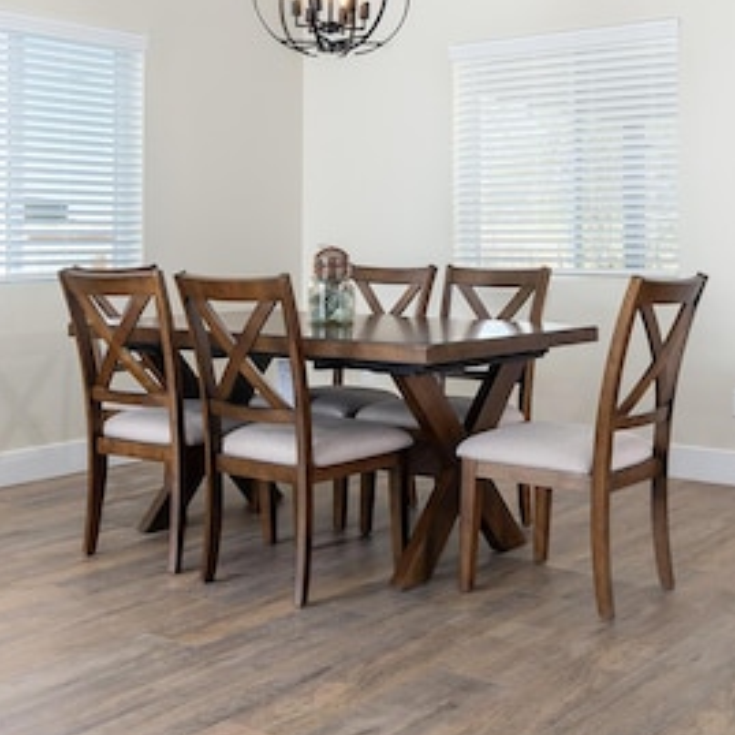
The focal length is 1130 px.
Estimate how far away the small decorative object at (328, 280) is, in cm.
387.9
